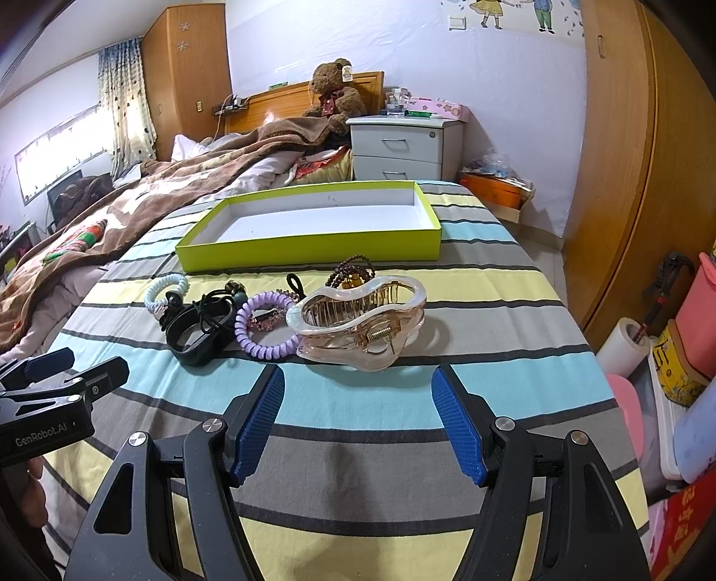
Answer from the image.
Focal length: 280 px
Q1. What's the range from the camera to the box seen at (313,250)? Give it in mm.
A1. The camera is 253 mm from the box seen at (313,250).

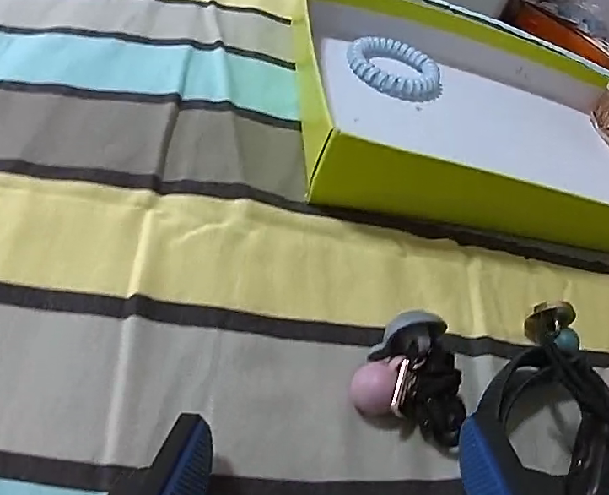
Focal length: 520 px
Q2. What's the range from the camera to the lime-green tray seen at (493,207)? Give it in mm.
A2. The camera is 200 mm from the lime-green tray seen at (493,207).

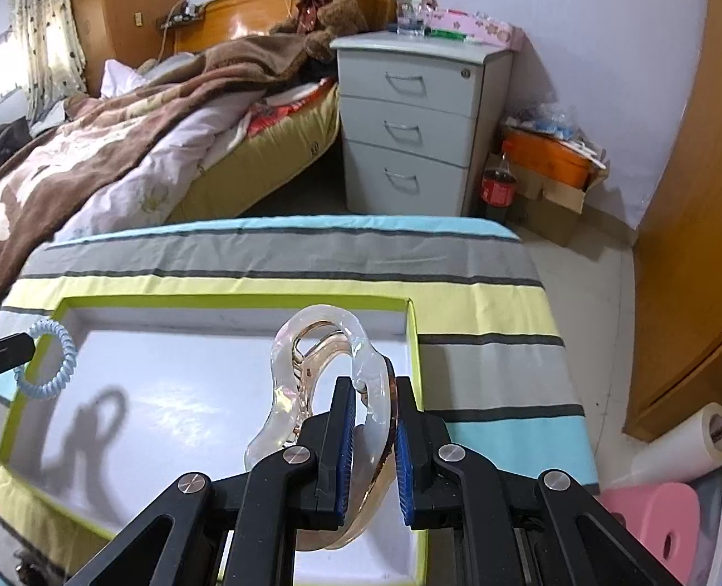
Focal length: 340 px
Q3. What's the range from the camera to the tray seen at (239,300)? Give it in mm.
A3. The camera is 203 mm from the tray seen at (239,300).

